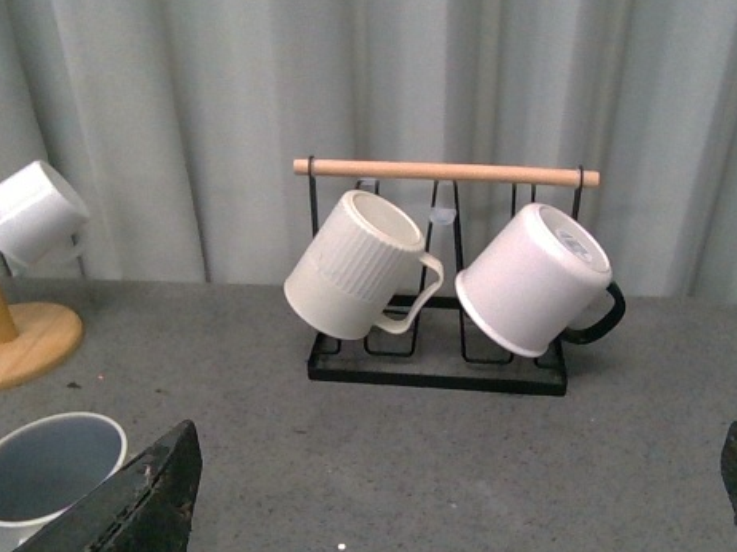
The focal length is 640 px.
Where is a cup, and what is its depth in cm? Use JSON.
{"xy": [340, 287], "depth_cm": 48.8}
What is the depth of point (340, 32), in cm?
58.3
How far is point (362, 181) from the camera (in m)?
0.56
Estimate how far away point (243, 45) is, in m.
0.57
